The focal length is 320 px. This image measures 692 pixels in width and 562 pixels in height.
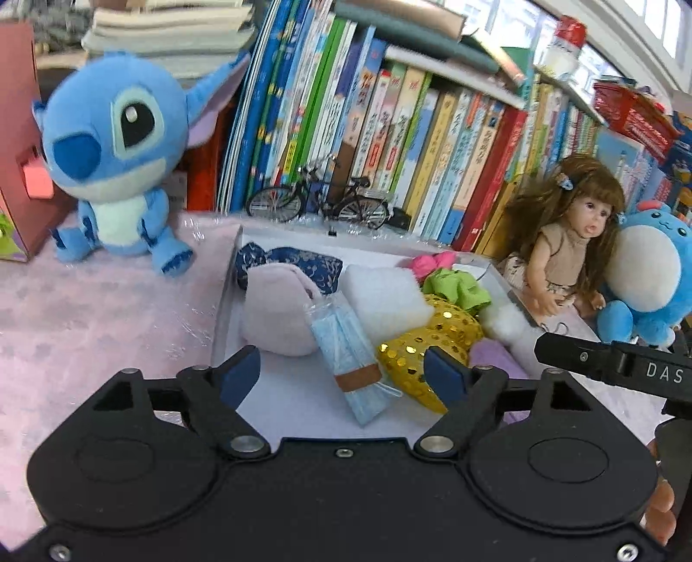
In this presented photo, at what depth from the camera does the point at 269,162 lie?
0.355m

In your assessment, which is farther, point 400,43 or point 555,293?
point 555,293

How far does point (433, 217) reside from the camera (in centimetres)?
46.3

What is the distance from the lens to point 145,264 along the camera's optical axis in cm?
26.2

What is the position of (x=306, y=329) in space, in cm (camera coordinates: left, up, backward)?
(2.5, -3.7, -20.9)

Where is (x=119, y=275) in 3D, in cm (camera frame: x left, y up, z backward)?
(20.2, -0.2, -24.0)

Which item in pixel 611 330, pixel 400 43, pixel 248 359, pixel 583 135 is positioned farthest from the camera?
pixel 583 135

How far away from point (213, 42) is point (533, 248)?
459 millimetres

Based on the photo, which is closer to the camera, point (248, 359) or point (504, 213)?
point (248, 359)

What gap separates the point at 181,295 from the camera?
24.6 cm

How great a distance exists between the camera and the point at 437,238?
0.486 metres

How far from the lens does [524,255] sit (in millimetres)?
397

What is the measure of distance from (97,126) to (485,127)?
0.442 metres

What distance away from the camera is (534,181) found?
0.405 m

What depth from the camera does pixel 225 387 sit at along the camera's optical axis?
9.7cm

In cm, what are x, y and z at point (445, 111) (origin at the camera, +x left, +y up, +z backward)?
(-13.6, 21.6, -37.9)

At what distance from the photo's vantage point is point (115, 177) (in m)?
0.191

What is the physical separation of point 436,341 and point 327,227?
0.224 m

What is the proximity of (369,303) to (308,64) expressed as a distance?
10.42 inches

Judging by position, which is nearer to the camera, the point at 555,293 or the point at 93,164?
the point at 93,164

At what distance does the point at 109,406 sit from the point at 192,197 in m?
0.324

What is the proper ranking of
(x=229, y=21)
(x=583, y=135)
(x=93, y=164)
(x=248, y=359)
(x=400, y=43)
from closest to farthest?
(x=248, y=359) < (x=93, y=164) < (x=229, y=21) < (x=400, y=43) < (x=583, y=135)

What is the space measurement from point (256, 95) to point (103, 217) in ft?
0.670
